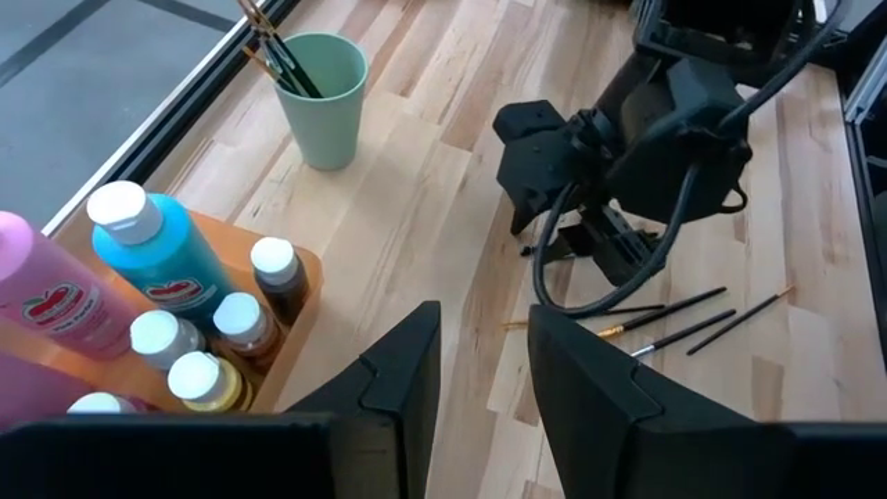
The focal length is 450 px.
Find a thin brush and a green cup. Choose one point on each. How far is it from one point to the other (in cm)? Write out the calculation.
Thin brush: pixel (765, 304), depth ≈ 44.5 cm
Green cup: pixel (325, 118), depth ≈ 37.7 cm
Offset in the image plane ≈ 45.3 cm
Depth offset = 44.5 − 37.7 = 6.8 cm
Distance = √(offset in the image plane² + depth offset²) = √(45.3² + 6.8²) = 45.8 cm
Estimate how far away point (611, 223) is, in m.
0.34
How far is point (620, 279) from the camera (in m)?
0.32
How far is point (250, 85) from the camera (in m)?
0.49
